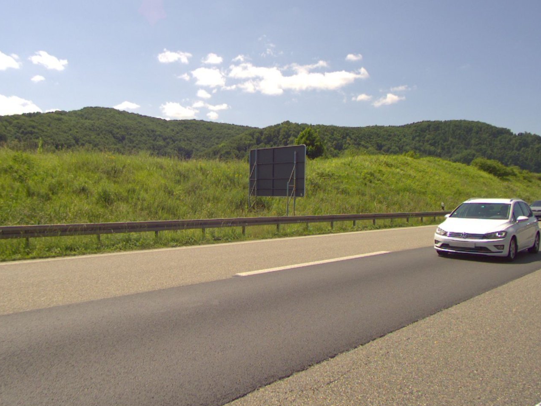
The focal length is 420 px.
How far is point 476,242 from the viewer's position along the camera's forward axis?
37.5 ft

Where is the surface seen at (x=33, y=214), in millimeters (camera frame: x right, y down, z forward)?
(-7820, 368, 13051)

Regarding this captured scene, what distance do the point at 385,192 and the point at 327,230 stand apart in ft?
50.3

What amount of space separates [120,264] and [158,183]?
10502 mm

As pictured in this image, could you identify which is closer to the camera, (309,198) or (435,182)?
(309,198)

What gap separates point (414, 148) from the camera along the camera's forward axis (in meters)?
64.4

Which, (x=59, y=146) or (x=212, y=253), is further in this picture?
(x=59, y=146)

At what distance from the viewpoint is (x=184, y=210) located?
18.5 m

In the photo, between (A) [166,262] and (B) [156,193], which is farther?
(B) [156,193]

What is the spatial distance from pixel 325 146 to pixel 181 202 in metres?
38.5

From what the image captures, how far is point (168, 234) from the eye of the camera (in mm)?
13794

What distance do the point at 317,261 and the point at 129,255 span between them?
15.5 ft

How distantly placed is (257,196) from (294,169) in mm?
2953

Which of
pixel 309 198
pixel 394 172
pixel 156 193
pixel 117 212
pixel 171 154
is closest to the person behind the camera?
pixel 117 212

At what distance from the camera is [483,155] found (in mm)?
79503

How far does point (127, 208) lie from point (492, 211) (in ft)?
41.6

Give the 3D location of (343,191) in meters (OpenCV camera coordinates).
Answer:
(4.90, -0.78, 29.98)

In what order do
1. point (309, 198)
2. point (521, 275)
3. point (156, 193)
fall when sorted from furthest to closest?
1. point (309, 198)
2. point (156, 193)
3. point (521, 275)

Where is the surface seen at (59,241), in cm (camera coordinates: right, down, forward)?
(-566, 100, 1071)

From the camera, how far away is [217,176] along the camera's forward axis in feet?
73.4

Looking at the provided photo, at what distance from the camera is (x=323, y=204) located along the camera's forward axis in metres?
25.9

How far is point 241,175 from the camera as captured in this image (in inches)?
932

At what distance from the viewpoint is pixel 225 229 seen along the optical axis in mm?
15904
